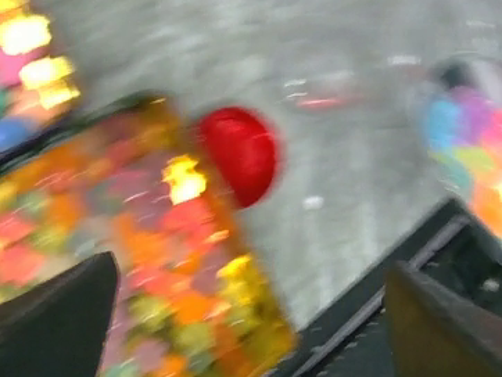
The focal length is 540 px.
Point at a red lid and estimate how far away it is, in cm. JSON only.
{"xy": [239, 140], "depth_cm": 34.1}
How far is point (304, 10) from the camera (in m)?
0.368
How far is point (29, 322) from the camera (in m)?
0.099
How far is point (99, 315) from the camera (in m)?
0.138
